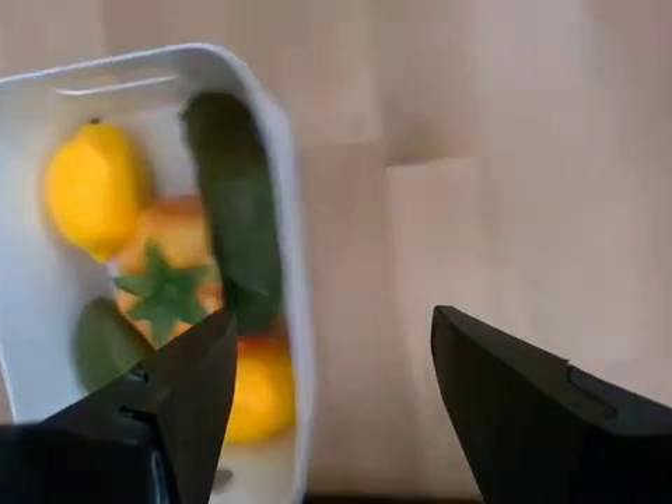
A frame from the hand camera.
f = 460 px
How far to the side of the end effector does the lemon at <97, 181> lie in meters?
left by 0.102

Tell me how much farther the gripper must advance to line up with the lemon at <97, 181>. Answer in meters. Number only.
0.120

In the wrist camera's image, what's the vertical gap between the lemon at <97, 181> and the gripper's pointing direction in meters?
up by 0.011

